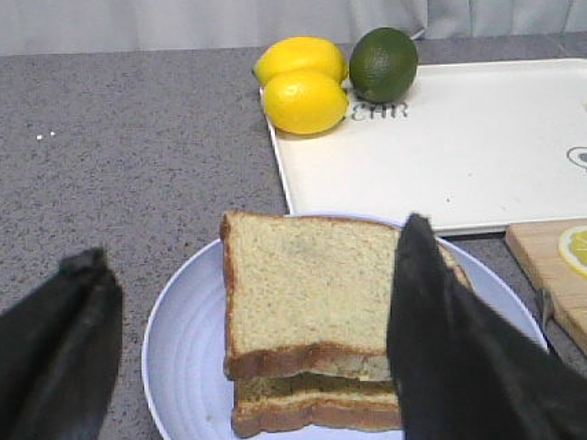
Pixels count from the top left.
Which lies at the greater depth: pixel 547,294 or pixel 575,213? pixel 575,213
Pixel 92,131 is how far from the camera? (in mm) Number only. 615
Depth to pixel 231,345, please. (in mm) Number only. 342
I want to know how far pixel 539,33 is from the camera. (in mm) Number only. 824
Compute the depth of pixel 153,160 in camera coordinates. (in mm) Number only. 581
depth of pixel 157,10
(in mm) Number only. 732
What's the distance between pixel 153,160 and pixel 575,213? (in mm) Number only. 345
